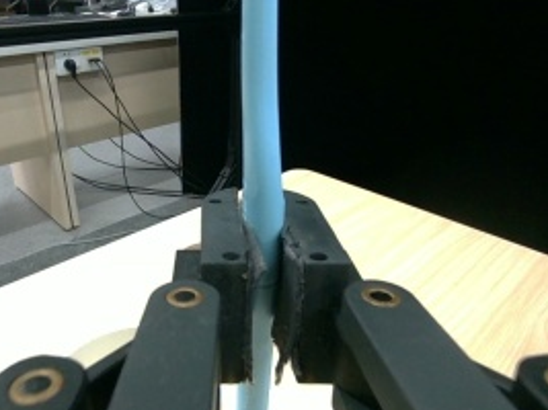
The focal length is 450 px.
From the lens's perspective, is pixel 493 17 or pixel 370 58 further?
pixel 370 58

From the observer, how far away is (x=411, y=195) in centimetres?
111.7

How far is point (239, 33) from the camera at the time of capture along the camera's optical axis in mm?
1337

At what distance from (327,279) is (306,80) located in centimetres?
121.7

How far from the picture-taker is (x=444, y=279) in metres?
0.426

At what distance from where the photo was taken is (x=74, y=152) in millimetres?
2213

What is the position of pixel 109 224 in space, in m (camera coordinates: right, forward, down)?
(-0.660, 1.725, 0.078)

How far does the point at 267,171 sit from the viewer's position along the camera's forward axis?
0.293 ft

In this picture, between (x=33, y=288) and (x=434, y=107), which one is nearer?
(x=33, y=288)

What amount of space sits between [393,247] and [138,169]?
6.187 ft

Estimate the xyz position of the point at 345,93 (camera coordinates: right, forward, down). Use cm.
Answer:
(18.0, 116.6, -28.8)

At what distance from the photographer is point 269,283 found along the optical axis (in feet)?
0.306

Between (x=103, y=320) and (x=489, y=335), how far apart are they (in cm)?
30.2

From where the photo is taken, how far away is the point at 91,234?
5.426ft

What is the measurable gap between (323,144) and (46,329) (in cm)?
101.7

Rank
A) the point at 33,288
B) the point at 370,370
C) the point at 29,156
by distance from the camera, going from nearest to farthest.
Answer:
the point at 370,370 → the point at 33,288 → the point at 29,156

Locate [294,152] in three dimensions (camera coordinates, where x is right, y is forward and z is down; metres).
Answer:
(0.057, 1.353, -0.158)

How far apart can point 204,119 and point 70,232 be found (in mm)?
720

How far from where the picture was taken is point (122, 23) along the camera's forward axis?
3.430ft

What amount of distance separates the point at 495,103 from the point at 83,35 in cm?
89.2

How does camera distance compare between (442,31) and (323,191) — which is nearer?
(323,191)

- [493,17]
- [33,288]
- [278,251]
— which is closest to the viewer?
[278,251]

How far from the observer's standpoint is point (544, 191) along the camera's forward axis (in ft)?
3.012
